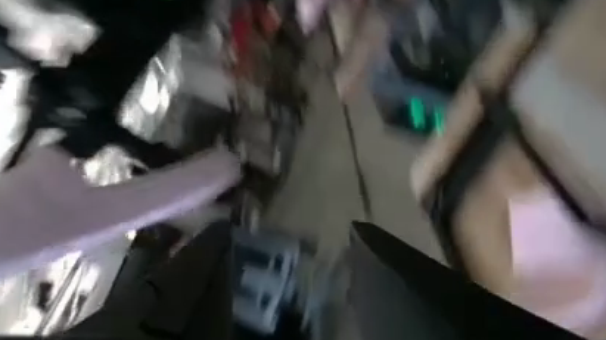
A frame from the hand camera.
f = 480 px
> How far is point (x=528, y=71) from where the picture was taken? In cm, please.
around 45.0 cm
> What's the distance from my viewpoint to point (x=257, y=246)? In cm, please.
around 353.5 cm
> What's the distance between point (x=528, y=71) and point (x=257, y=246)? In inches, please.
around 126.0 in
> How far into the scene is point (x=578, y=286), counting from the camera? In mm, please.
around 476 mm
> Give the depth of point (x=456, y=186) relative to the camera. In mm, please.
around 772 mm
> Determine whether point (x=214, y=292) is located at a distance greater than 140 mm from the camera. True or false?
false
